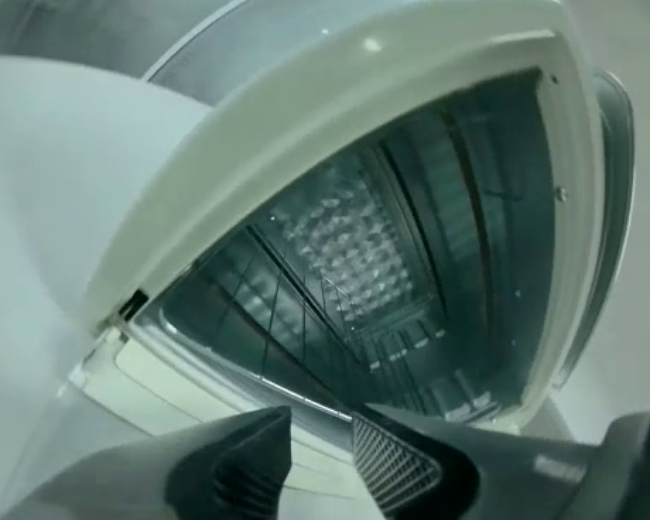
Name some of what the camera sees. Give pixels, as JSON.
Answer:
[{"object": "wire rack", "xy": [284, 311]}]

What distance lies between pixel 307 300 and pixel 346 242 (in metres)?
0.109

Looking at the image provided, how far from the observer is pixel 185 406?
8.3 cm

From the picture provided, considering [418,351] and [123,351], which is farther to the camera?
[418,351]

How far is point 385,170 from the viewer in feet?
0.866

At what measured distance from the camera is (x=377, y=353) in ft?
1.177

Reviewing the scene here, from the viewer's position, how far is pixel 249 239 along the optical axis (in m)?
0.267

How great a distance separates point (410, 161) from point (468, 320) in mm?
264

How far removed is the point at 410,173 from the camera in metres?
0.240

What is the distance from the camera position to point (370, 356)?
14.24 inches

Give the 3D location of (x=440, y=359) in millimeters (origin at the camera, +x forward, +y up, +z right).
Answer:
(298, -156, 190)

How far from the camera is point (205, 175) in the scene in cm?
5.3

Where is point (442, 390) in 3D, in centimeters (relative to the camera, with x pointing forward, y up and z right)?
(26.5, -19.4, 18.5)

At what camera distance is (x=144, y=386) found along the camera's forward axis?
71 millimetres

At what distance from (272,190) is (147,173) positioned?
236 mm

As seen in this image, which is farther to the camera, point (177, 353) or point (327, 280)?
point (327, 280)

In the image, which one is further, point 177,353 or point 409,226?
point 409,226

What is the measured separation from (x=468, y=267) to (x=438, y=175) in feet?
0.457
